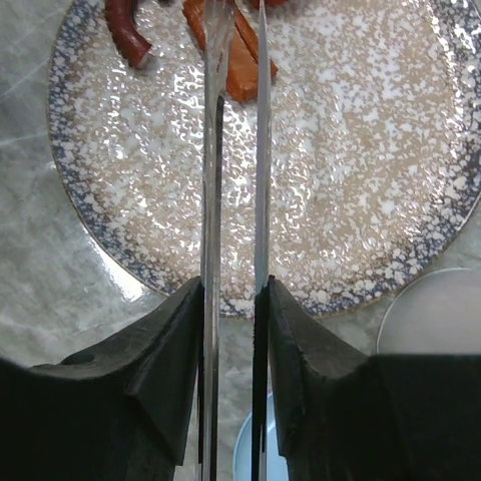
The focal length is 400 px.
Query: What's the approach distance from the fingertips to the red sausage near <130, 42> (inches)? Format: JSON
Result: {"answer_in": 6.3}
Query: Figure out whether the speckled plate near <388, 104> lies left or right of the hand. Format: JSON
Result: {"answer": "right"}
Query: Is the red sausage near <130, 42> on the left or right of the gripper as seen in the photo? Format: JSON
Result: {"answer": "left"}
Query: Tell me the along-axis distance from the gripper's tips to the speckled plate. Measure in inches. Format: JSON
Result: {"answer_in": 5.7}
